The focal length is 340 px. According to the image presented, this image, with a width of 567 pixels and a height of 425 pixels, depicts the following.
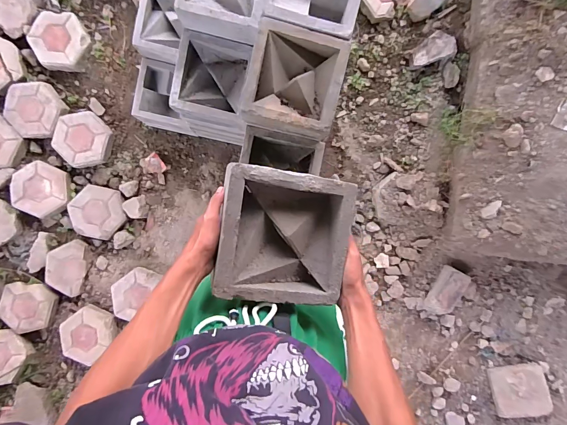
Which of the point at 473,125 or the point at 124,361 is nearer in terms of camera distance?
the point at 124,361

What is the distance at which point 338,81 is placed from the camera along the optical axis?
2.344 feet

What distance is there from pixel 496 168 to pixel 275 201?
0.966 metres

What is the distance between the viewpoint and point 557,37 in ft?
3.269

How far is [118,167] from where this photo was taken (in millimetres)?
1316

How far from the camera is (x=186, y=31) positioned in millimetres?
860

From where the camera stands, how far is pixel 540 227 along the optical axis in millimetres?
1145

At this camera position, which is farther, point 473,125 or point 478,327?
point 478,327

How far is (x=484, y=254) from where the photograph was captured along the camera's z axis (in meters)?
1.266

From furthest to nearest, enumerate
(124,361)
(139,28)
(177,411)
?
(139,28) → (124,361) → (177,411)

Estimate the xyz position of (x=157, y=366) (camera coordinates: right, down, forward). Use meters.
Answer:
(-0.133, 0.162, 0.356)

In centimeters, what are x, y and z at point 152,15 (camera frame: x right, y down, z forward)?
(-40.3, -60.7, 104.2)

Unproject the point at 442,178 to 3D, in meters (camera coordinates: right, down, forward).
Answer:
(0.615, -0.132, 1.306)

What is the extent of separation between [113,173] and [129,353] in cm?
107.7

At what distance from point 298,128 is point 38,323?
1244 mm

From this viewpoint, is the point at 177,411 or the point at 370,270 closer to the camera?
the point at 177,411

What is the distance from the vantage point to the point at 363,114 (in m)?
1.373

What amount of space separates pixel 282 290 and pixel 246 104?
0.396 metres

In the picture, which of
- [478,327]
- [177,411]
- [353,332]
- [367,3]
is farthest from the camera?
[478,327]

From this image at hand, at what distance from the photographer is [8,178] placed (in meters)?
1.268

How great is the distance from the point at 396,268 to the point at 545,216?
541mm

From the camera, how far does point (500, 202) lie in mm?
1180

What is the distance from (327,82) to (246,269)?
45.7 cm
